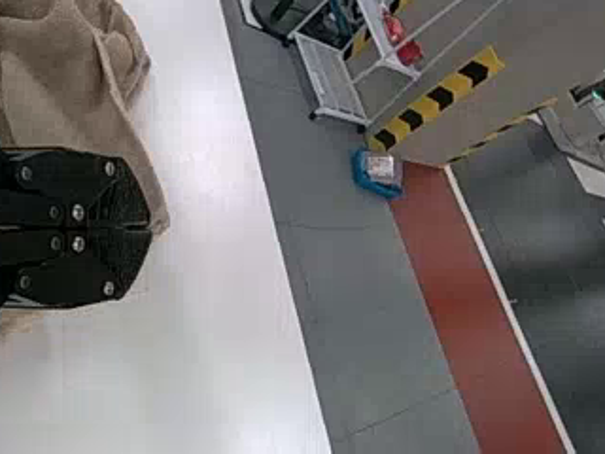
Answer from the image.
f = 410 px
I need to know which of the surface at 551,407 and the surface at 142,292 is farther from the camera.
The surface at 551,407, I'd say.
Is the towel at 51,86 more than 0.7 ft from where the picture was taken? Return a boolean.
True
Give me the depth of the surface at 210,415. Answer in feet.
Its depth is about 1.3 ft.
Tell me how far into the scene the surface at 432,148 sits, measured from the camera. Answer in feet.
8.5 ft or so.
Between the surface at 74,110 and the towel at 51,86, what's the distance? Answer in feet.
Best guess: 0.1 ft.
